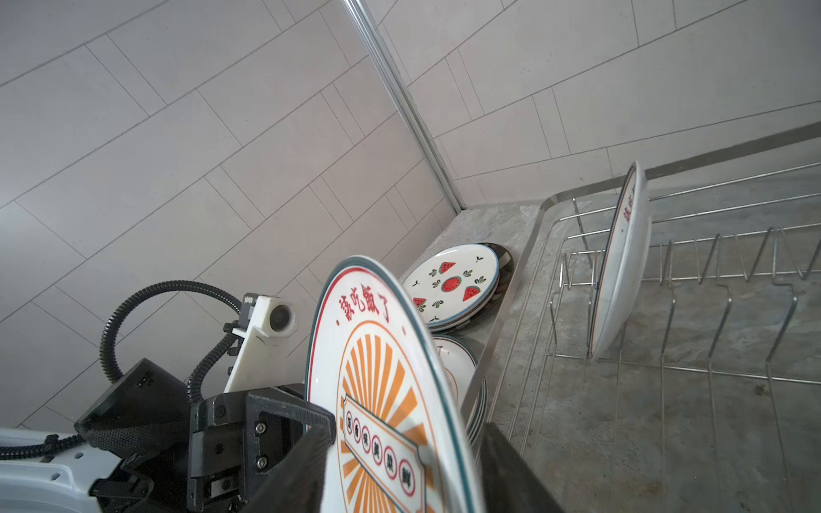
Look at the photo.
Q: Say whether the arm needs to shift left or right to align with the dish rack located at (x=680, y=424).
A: right
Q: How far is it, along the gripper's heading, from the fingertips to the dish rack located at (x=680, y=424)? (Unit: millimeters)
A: 104
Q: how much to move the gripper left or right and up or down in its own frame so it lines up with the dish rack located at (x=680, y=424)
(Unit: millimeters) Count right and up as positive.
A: (249, -130)
